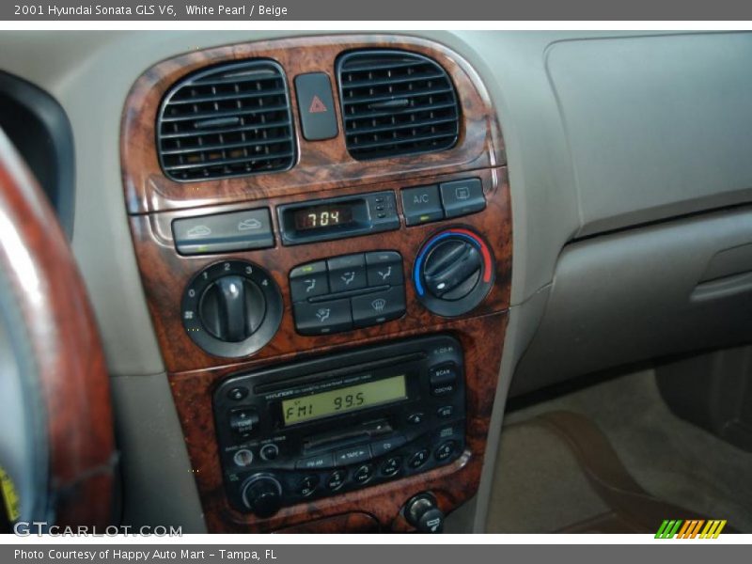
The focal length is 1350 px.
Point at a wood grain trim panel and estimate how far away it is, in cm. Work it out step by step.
Location: (279, 260)
Edge pixels: (279, 42), (362, 527)
Apparent span = √((362 - 279)² + (527 - 42)²) = 492 px
Real span ≈ 35.0 cm
Distance = focal length · real span / apparent span = 1350 · 35.0 / 492 = 96.0 cm
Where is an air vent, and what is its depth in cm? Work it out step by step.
Location: (227, 123)
Edge pixels: (159, 148), (289, 101)
Apparent span = √((289 - 159)² + (148 - 101)²) = 138 px
Real span ≈ 9.4 cm
Distance = focal length · real span / apparent span = 1350 · 9.4 / 138 = 92.0 cm
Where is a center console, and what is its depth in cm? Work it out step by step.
Location: (324, 273)
Edge pixels: (294, 39), (354, 528)
Apparent span = √((354 - 294)² + (528 - 39)²) = 493 px
Real span ≈ 35.2 cm
Distance = focal length · real span / apparent span = 1350 · 35.2 / 493 = 96.4 cm
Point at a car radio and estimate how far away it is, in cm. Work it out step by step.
Location: (339, 422)
Edge pixels: (221, 456), (463, 386)
Apparent span = √((463 - 221)² + (456 - 386)²) = 252 px
Real span ≈ 18.7 cm
Distance = focal length · real span / apparent span = 1350 · 18.7 / 252 = 100.2 cm
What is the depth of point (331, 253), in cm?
94.8
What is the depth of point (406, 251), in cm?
96.8
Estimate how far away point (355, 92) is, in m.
0.954
